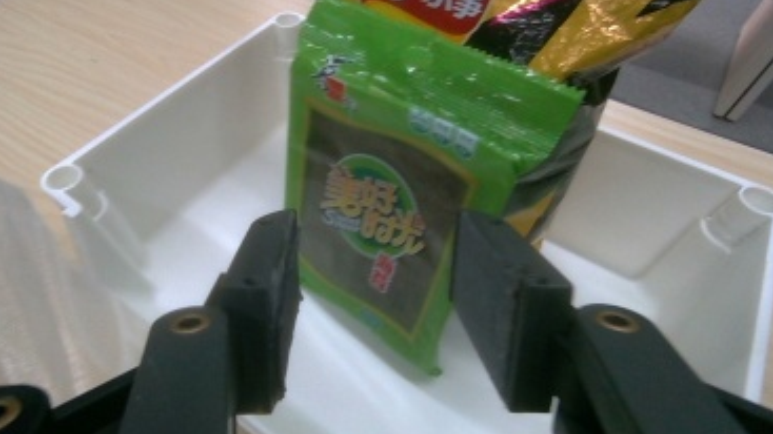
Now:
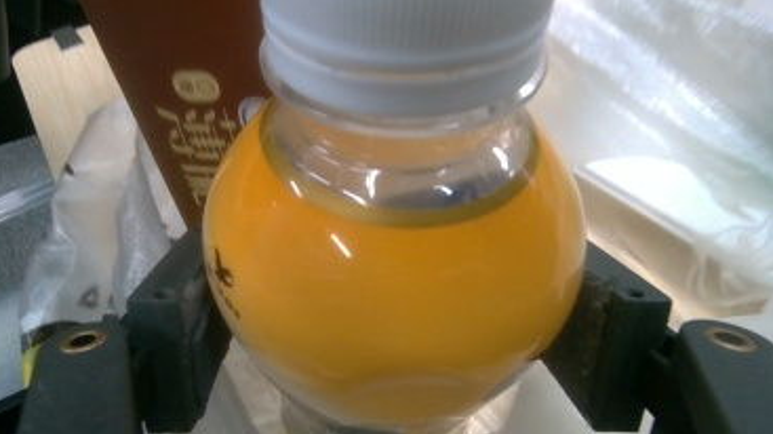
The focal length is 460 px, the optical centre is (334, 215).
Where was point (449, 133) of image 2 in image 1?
out of view
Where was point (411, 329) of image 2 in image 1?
out of view
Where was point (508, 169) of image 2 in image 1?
out of view
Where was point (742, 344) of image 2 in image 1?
on the gripper
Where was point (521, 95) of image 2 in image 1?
out of view
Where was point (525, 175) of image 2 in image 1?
out of view
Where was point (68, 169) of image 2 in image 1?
out of view
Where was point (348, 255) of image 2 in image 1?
out of view
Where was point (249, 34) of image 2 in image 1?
out of view
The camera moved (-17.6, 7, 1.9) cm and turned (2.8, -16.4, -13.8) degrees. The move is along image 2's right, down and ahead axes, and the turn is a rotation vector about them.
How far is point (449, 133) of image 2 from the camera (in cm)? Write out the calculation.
Same point in image 1: out of view, so can't triangulate
Estimated depth ≈ 5.9 cm
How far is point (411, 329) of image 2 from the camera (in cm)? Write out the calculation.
Same point in image 1: out of view, so can't triangulate
Estimated depth ≈ 6.0 cm
